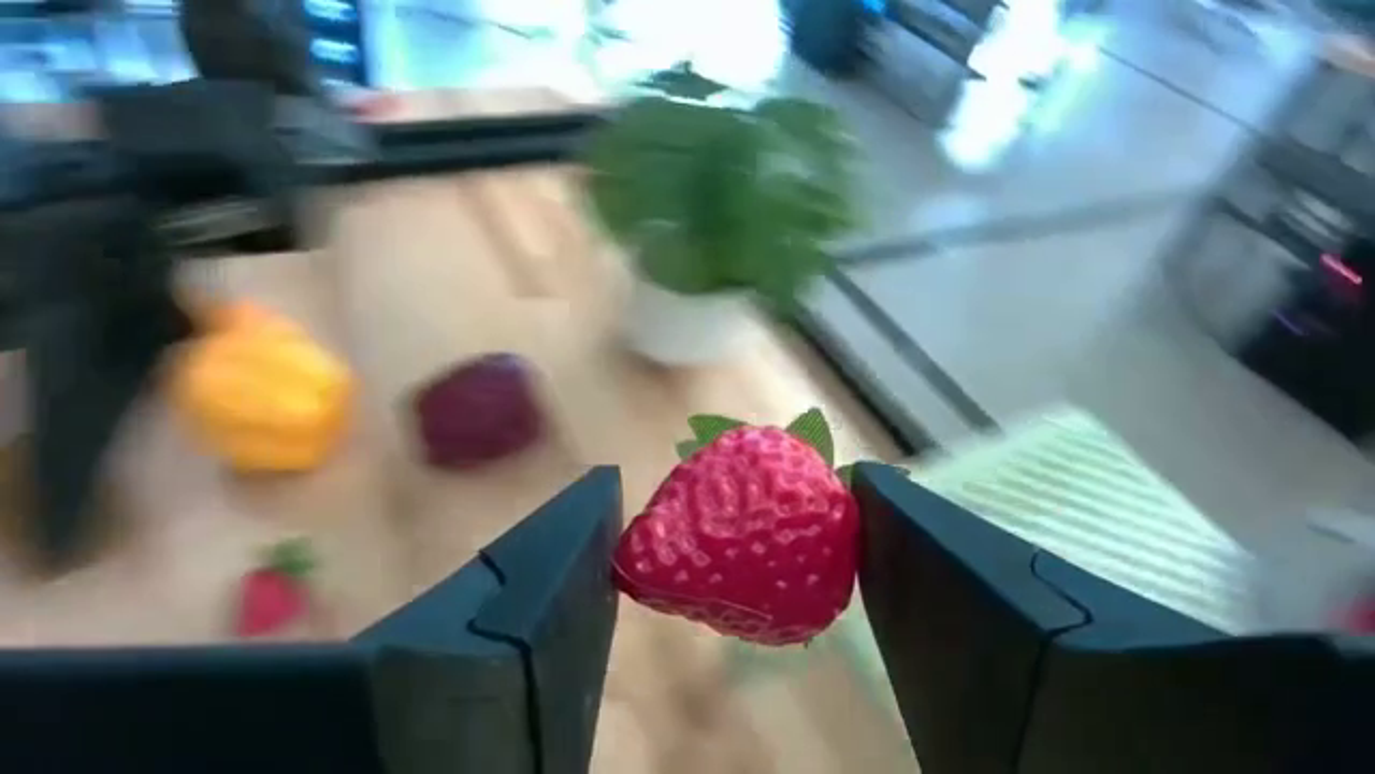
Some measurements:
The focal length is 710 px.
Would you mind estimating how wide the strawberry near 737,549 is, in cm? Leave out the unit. 3.0
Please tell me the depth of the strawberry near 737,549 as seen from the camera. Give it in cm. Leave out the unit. 9.2
